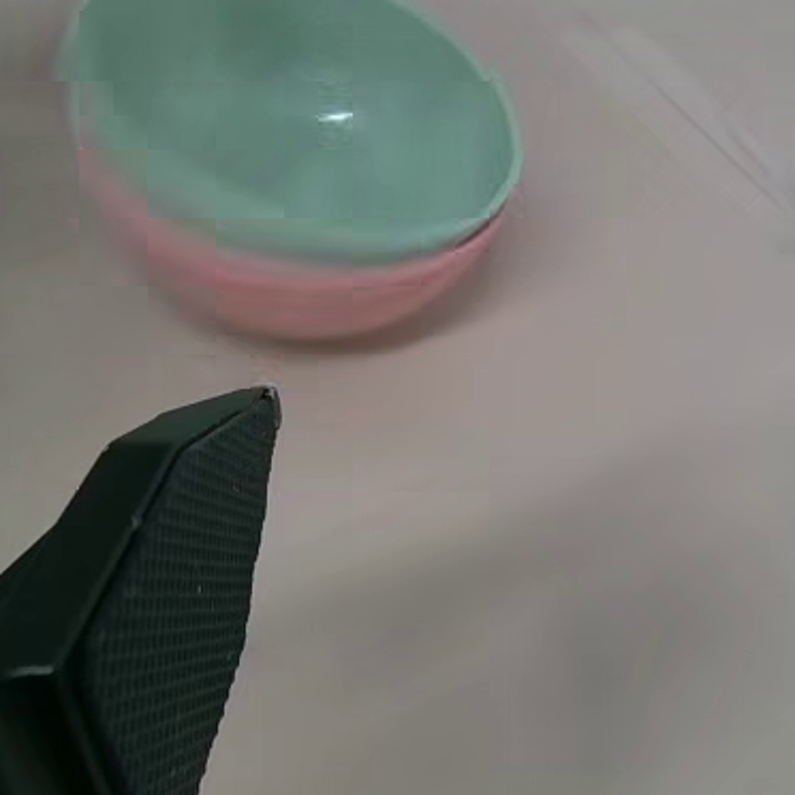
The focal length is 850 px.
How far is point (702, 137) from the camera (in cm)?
41.1
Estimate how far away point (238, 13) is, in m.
0.292
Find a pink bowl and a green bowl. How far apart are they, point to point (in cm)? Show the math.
Pink bowl: at (255, 293), depth: about 23.5 cm
Green bowl: at (278, 105), depth: about 30.9 cm
Difference across the image: about 7.2 cm
Depth difference = 30.9 - 23.5 = 7.4 cm
Distance = sqrt(difference across the image^2 + depth difference^2) = sqrt(7.2^2 + 7.4^2) = 10.3 cm
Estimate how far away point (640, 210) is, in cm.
36.1
